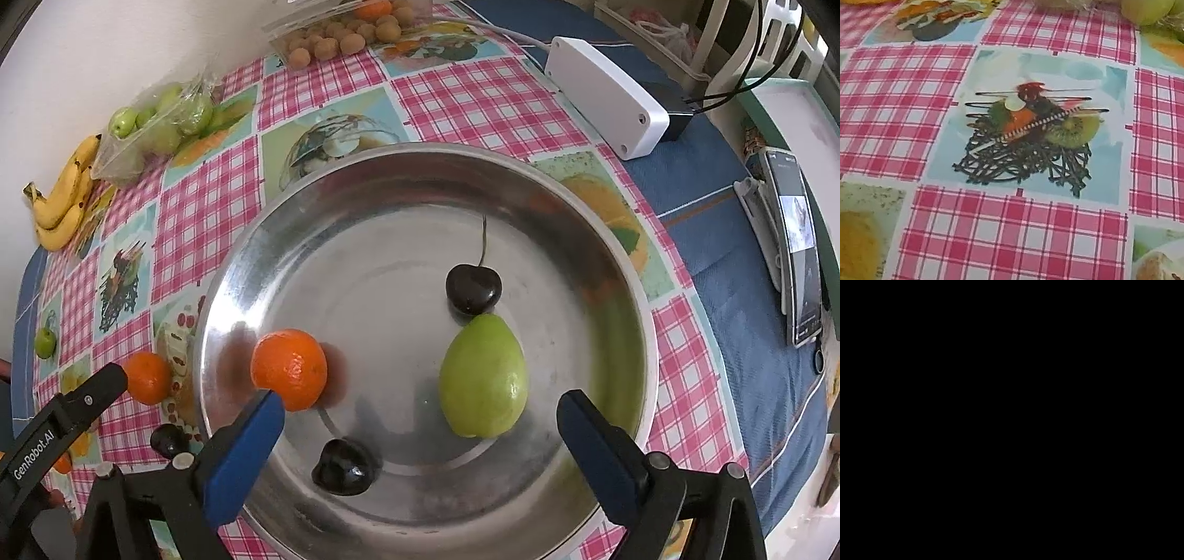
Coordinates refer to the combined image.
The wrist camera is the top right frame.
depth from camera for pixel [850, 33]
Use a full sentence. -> The picture puts pixel [850, 33] at a depth of 30.3cm.
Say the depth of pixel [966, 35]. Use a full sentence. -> The distance between the lens and pixel [966, 35] is 27.0cm.
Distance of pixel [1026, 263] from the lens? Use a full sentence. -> Seen from the camera, pixel [1026, 263] lies at a depth of 15.7cm.
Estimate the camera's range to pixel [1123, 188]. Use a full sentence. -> The distance from the camera to pixel [1123, 188] comes out to 17.8cm.
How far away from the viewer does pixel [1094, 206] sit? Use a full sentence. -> Pixel [1094, 206] is at a depth of 17.2cm.
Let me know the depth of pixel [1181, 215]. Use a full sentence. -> From where the picture was taken, pixel [1181, 215] is about 16.5cm away.
